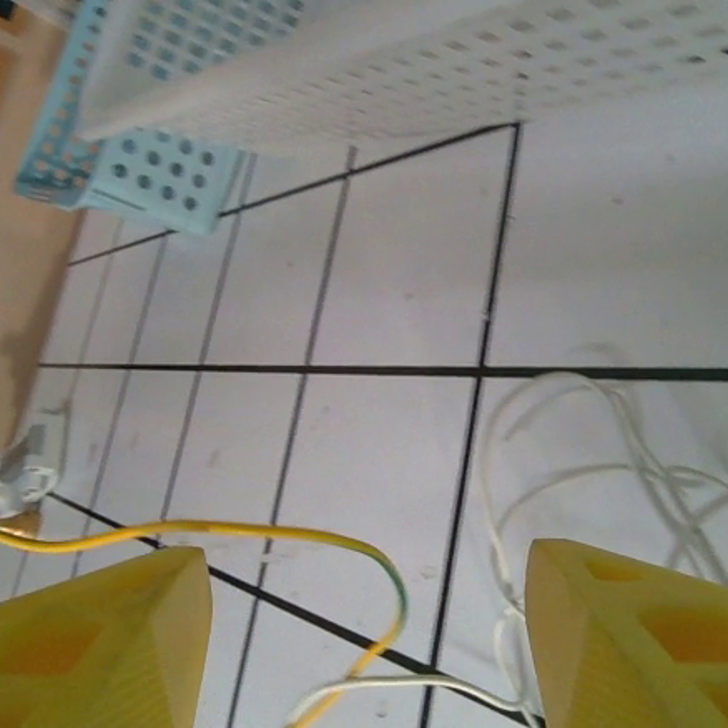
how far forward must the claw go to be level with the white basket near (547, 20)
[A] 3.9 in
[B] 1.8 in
A

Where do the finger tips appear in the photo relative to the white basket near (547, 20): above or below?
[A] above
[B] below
B

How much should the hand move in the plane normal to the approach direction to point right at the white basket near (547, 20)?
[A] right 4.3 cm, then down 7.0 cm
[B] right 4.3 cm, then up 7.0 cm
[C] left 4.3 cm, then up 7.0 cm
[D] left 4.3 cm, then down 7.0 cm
B

